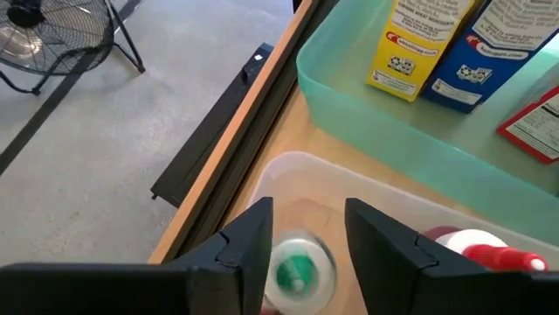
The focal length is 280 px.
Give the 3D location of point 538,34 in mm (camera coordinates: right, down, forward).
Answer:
(134, -66, 147)

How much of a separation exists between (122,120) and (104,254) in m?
0.559

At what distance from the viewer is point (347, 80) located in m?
0.244

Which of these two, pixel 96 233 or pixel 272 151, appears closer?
pixel 272 151

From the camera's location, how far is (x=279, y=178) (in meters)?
0.177

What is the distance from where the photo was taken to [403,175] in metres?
0.213

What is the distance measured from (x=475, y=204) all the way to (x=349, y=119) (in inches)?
4.15

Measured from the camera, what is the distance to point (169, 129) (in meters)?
1.196

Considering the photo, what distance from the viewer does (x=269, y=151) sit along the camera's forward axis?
226 mm

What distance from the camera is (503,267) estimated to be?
3.38 inches

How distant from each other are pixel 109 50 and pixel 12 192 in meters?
0.713

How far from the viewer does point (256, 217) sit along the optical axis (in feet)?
0.277

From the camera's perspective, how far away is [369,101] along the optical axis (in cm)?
23.5

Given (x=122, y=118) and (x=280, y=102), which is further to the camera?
(x=122, y=118)

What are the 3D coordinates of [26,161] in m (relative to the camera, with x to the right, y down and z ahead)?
(-1.087, 0.004, 1.190)

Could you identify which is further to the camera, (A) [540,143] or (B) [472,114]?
(B) [472,114]

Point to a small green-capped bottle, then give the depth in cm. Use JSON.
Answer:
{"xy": [300, 271], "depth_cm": 17.2}

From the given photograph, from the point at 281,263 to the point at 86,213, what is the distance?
119.3 centimetres
